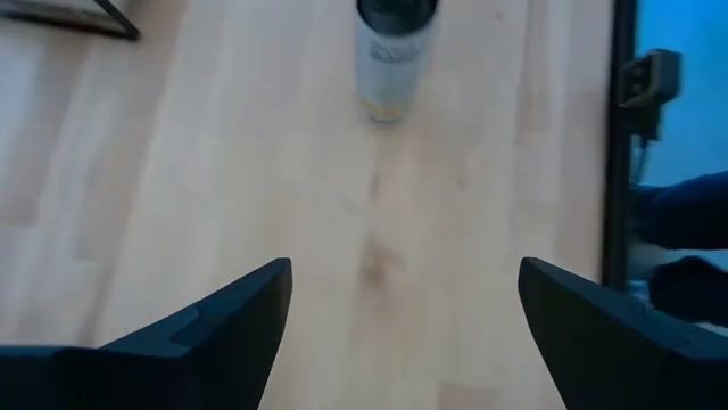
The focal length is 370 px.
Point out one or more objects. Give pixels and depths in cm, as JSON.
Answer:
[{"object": "can", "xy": [393, 57], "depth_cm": 25.6}]

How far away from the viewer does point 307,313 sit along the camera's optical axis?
0.355 meters

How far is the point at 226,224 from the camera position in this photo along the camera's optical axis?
367 mm

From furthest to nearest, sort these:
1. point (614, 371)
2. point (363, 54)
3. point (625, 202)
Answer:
point (625, 202) > point (363, 54) > point (614, 371)

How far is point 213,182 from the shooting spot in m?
0.374

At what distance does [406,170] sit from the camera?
1.235 feet

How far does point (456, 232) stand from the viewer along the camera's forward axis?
0.367 metres

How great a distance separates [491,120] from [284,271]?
343mm

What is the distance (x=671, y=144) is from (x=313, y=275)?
4.461 feet

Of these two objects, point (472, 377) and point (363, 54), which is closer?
point (363, 54)

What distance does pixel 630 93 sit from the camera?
1.184ft

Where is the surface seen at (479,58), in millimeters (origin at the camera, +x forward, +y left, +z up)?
(396, -121, 162)

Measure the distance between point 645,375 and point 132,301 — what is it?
408 mm

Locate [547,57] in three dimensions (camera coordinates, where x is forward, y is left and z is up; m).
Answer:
(0.397, -0.196, 0.164)

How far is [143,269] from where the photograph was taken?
14.18 inches

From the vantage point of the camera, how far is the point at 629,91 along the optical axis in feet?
1.192

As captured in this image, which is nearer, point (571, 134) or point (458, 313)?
point (458, 313)

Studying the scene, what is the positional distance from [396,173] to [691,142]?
132.2cm
